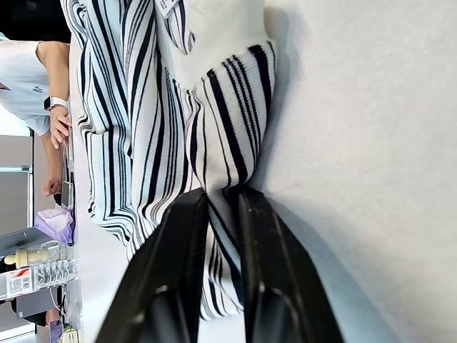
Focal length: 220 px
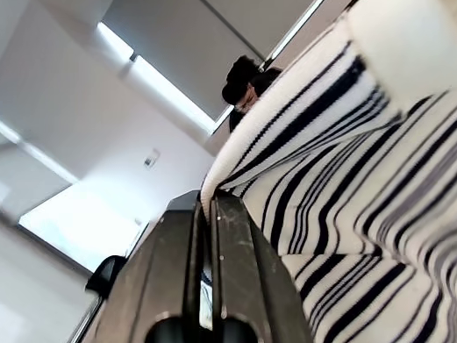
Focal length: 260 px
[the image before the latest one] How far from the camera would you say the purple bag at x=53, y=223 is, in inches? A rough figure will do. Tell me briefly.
Estimated at 25 in.

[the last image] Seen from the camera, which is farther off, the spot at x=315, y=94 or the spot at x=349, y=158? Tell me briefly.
The spot at x=349, y=158 is deeper.

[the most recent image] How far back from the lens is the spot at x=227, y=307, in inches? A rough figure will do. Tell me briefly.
The spot at x=227, y=307 sits about 2 in away.

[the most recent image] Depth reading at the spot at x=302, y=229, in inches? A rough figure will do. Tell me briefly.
Maybe 5 in.

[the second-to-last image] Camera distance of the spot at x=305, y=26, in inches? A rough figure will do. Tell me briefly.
It's roughly 3 in from the lens.

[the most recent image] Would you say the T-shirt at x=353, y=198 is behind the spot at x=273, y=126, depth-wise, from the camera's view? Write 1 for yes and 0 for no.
1

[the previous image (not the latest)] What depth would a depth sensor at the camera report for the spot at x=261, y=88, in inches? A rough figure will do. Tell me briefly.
Roughly 3 in.

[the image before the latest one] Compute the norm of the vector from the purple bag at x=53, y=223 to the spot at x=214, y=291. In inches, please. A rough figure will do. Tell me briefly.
About 29 in.

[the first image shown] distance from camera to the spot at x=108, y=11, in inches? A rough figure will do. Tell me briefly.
It's 7 in away.

